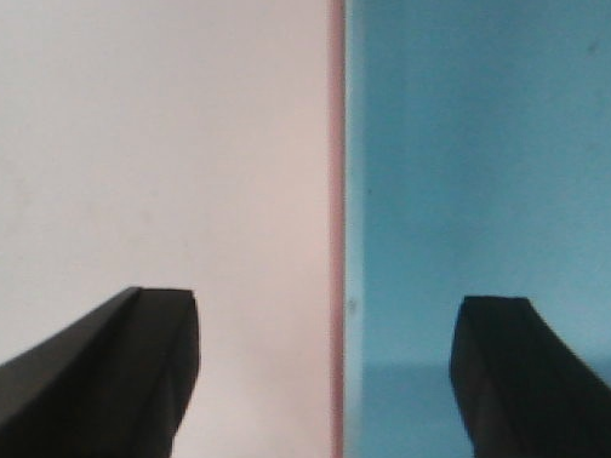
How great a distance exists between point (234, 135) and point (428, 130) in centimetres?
8.1

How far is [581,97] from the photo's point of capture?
243mm

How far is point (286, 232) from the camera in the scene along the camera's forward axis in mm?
260

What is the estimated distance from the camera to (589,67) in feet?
0.79

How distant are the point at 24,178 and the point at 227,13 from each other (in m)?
0.11

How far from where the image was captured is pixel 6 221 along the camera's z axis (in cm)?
26.7

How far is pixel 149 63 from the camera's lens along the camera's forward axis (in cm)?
25.0

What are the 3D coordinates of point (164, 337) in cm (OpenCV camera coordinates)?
(-2.3, 1.8, 10.0)

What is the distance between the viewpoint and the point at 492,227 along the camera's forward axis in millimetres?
252

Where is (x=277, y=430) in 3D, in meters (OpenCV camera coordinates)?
(-0.013, 0.091, 0.276)

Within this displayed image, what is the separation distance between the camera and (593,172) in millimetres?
249

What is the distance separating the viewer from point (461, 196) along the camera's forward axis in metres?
0.25

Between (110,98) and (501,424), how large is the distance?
21.8 cm

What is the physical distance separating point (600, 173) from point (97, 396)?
22.8cm

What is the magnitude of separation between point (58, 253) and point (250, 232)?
86mm

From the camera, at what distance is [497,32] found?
9.33 inches

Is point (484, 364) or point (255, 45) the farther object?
point (255, 45)

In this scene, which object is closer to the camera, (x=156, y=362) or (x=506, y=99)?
(x=156, y=362)

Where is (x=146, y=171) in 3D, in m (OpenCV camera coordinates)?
(-0.069, -0.025, 0.261)

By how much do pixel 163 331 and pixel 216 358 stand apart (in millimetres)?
175

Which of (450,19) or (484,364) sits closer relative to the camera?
(484,364)
